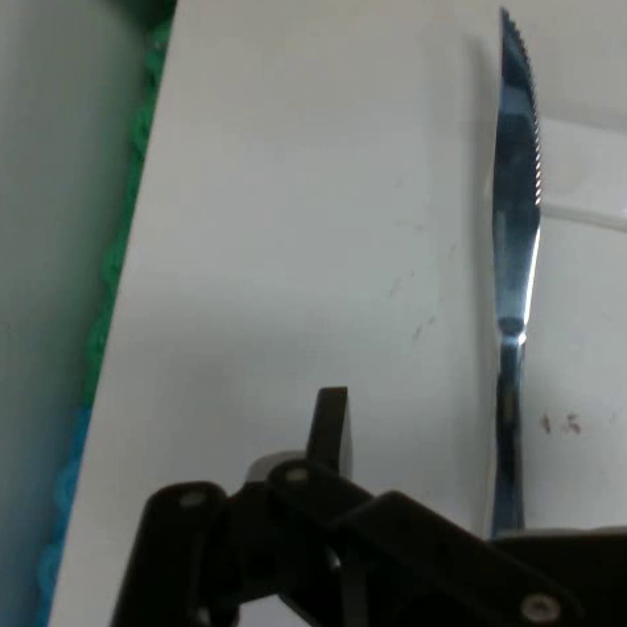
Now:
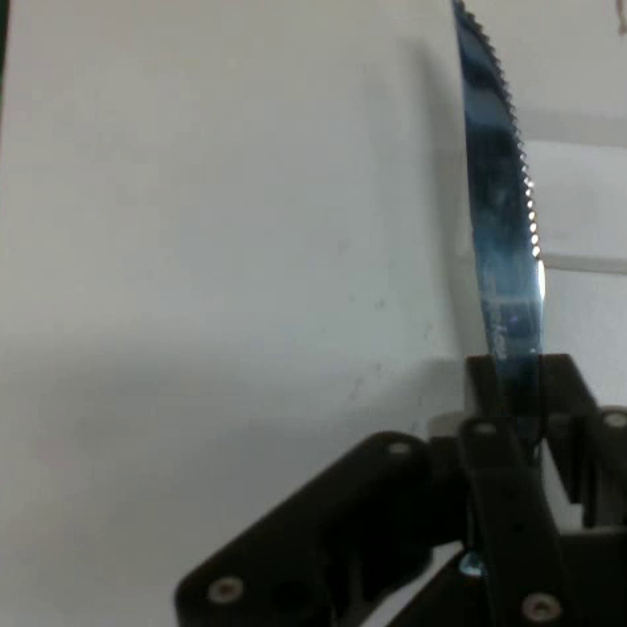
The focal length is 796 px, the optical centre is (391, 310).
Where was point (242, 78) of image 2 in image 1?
[342, 52]
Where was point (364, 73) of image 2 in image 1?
[433, 57]
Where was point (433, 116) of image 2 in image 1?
[479, 95]
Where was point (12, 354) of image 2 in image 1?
[152, 235]
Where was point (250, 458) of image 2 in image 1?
[311, 329]
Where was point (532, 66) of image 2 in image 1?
[559, 65]
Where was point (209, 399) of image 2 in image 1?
[287, 283]
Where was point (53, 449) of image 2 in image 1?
[173, 305]
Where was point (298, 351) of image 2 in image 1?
[356, 257]
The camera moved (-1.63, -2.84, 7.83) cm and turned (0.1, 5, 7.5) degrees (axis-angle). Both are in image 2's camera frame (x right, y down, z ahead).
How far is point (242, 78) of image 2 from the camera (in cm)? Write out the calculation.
Match in image 1: (342, 52)
Lens distortion: small
Corrected for the turn = (342, 52) rotated by (-0.1, -5, -7.5) degrees = (238, 64)
Shift in y = 64 - 78 = -14 px
Pixels from centre = 64 - 310 = -246 px
Depth = (focal length * move down - pixels from centre * move ahead) / shift = (796 * (-2.84) - (-246) * 7.83) / (-14) = (-2260.64 - (-1926.18)) / (-14) = -334.46 / (-14) = 23.9 cm
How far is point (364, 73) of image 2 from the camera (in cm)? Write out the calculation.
Match in image 1: (433, 57)
Lens distortion: small
Corrected for the turn = (433, 57) rotated by (-0.1, -5, -7.5) degrees = (330, 59)
Shift in x = 330 - 364 = -34 px
Pixels from centre = 330 - 391 = -61 px
Depth = (focal length * move right - pixels from centre * move ahead) / shift = (796 * (-1.63) - (-61) * 7.83) / (-34) = (-1297.48 - (-477.63)) / (-34) = -819.85 / (-34) = 24.1 cm
